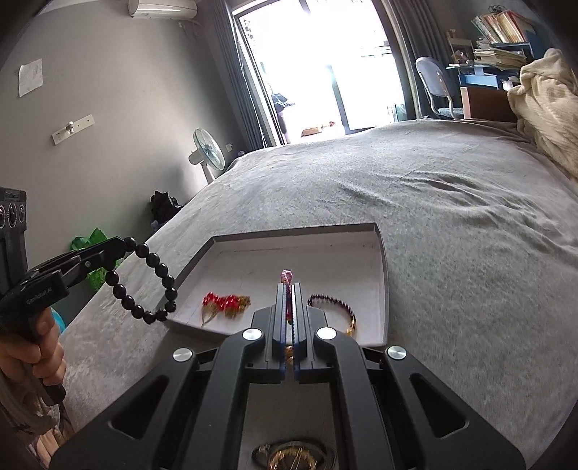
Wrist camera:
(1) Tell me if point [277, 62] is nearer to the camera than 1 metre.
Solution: No
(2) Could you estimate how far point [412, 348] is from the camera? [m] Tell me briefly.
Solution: Depth: 0.169 metres.
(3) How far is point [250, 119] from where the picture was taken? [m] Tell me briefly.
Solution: That's 2.248 metres.
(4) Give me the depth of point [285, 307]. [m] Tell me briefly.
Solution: The depth is 0.100 metres.
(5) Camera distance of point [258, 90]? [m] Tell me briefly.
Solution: Roughly 2.163 metres from the viewpoint.
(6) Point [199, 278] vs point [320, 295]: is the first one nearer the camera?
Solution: No
